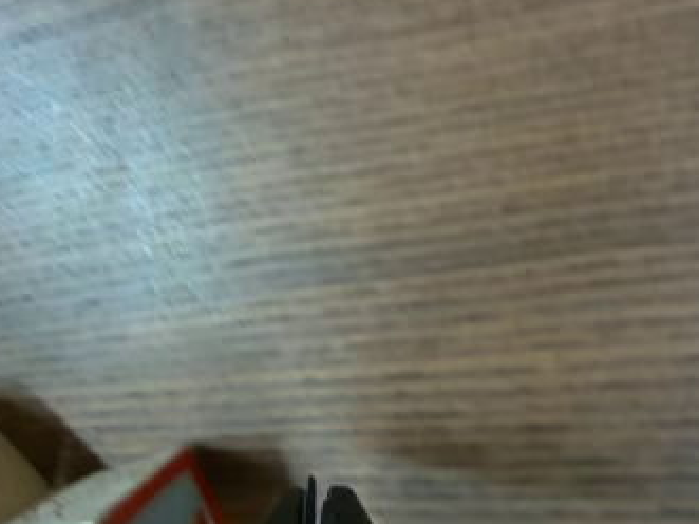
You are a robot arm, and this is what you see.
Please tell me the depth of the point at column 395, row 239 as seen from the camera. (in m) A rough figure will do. 0.11
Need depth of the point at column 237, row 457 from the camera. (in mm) 117
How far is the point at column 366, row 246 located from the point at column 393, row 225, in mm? 5
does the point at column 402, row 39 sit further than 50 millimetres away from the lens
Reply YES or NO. YES
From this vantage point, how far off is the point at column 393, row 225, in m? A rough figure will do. 0.11
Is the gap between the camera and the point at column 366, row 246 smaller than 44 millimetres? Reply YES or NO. NO
